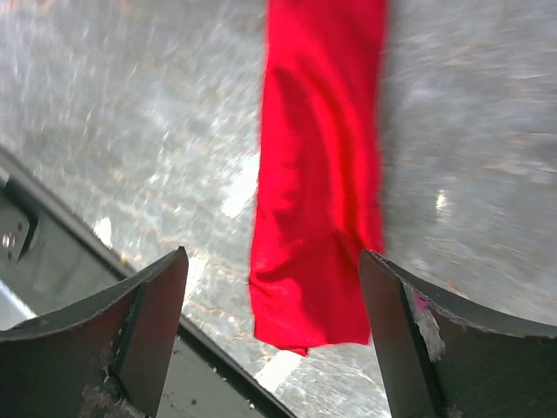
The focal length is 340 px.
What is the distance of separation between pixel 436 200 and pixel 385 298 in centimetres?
11.5

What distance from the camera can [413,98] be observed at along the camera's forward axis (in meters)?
0.197

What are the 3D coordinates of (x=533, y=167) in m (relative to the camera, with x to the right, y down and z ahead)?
(0.141, -0.023, 0.185)

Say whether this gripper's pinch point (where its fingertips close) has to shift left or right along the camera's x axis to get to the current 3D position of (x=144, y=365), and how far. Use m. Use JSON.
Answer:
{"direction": "left", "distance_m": 0.038}

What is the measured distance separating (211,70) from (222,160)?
63 millimetres

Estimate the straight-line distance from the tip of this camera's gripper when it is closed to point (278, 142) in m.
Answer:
0.072

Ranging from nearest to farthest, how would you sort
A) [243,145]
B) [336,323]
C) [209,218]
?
1. [336,323]
2. [243,145]
3. [209,218]

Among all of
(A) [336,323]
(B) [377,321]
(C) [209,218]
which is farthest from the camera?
(C) [209,218]

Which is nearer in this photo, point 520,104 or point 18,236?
point 520,104

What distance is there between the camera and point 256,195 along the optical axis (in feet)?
0.806

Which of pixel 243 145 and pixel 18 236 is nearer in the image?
pixel 243 145

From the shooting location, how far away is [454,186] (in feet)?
0.658

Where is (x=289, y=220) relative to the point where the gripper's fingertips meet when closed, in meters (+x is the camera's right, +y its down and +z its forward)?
(0.009, -0.014, 0.052)

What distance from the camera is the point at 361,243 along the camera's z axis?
0.205 m

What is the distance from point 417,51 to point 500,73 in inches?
1.77

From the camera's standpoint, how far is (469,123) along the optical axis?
0.190 m

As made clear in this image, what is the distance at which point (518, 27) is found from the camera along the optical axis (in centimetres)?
17.3

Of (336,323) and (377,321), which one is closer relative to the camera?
(377,321)

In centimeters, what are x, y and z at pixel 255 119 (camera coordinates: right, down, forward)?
(-1.5, -6.2, 23.3)

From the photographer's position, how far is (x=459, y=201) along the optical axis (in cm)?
20.2

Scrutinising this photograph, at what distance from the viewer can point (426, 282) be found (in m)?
0.103

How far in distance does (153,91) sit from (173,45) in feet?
0.119

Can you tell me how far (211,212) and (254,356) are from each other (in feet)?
0.410

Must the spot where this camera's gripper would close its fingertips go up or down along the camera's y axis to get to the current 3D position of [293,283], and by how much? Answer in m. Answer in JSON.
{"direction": "down", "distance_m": 0.023}

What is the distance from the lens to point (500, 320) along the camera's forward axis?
73mm

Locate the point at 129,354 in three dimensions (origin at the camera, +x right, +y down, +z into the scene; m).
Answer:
(-0.039, 0.039, 0.090)

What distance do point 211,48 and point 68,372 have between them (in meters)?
0.219
